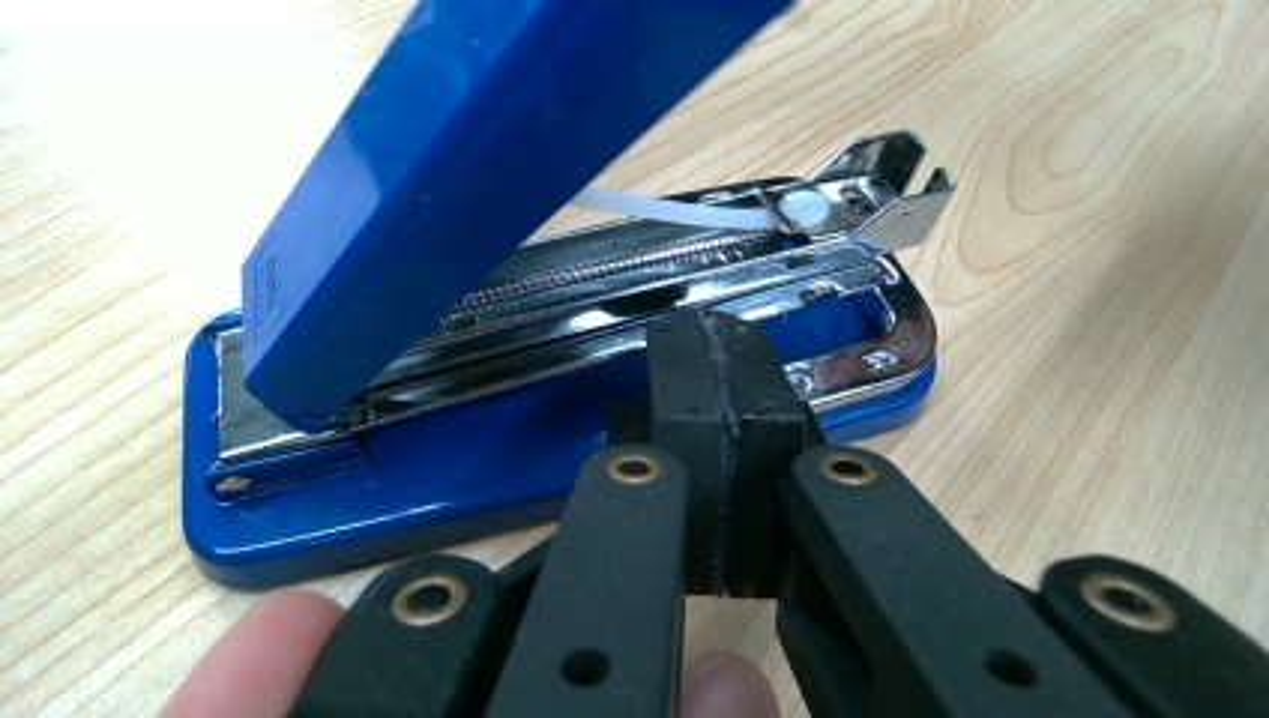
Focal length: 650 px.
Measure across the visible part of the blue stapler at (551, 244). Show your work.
Real size ≈ 12.6 cm
Opposite edges: (201, 329), (920, 156)
Size in pixels = sqrt((920 - 201)^2 + (329 - 156)^2) = 740 px
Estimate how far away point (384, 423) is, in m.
0.10
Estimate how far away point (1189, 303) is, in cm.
15.3
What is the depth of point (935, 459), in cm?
12.5
